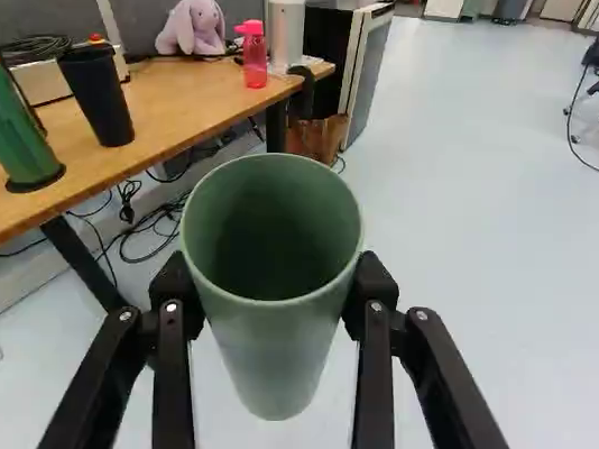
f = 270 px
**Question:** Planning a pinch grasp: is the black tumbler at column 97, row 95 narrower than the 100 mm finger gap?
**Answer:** Yes.

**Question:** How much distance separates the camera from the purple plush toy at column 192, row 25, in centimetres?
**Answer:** 92.1 cm from the camera.

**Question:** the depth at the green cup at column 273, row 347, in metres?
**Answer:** Its depth is about 0.109 m.

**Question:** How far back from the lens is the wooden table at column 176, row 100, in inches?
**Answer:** Roughly 28.6 in from the viewpoint.

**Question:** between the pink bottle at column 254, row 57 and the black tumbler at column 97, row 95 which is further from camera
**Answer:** The pink bottle, I'd say.

